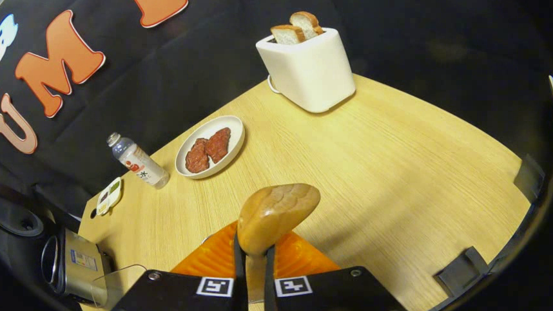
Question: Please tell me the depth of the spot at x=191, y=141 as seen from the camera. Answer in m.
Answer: 0.529 metres

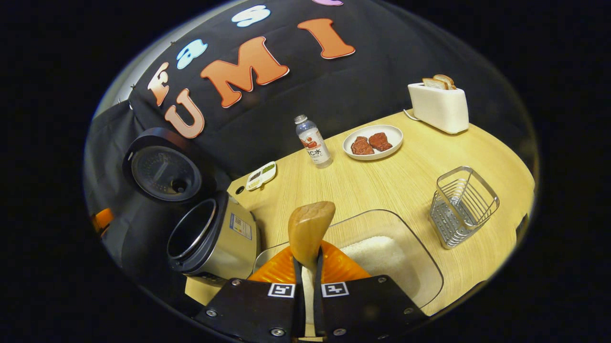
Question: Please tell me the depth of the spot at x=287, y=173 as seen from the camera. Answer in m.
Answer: 0.602 metres

